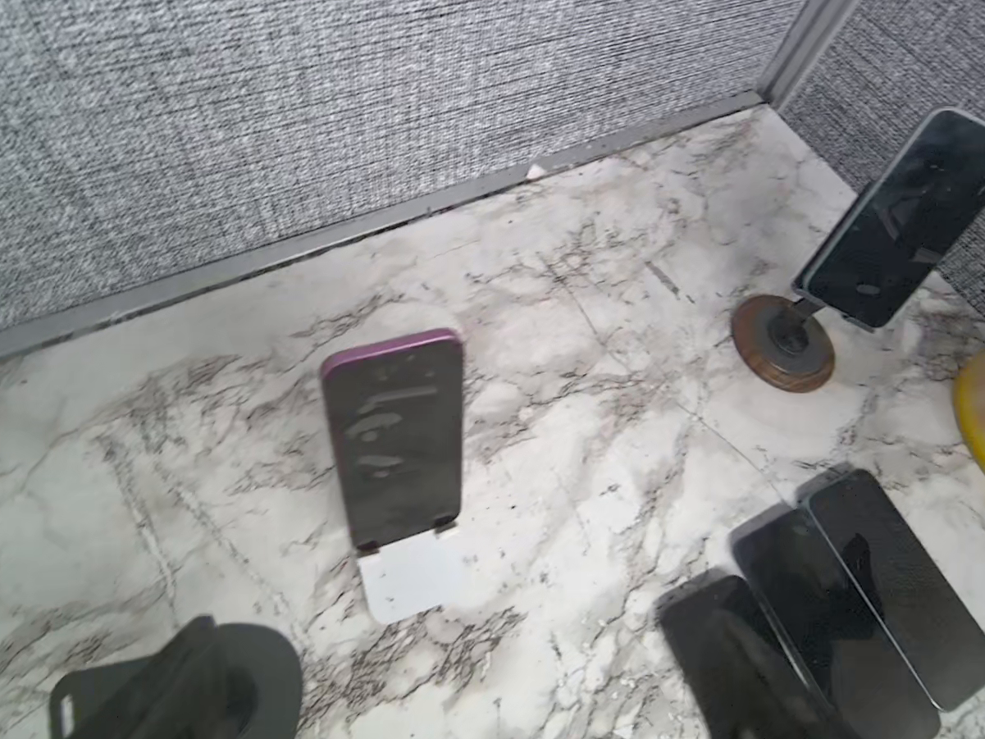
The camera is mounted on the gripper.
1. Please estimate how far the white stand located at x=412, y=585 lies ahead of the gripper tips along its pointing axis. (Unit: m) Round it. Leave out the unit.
0.19
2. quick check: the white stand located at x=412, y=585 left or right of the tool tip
left
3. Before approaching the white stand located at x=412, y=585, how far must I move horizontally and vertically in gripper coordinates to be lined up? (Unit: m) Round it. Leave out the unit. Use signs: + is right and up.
-0.03, -0.21
